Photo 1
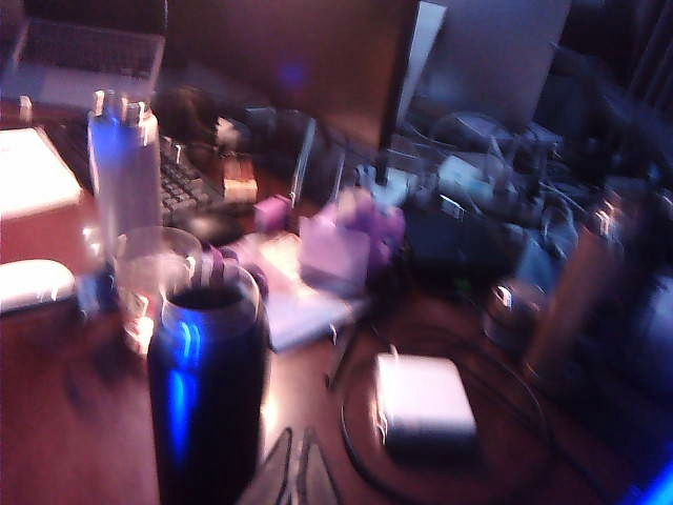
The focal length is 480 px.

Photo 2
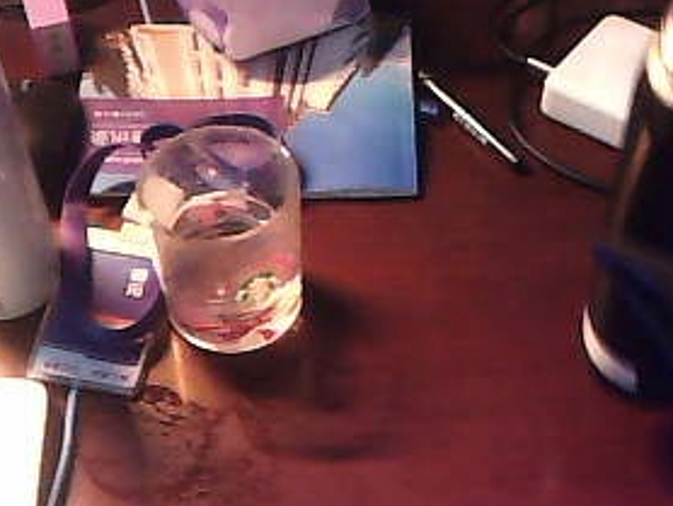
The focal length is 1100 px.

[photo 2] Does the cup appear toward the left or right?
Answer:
left
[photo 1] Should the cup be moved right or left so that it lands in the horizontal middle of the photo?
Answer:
right
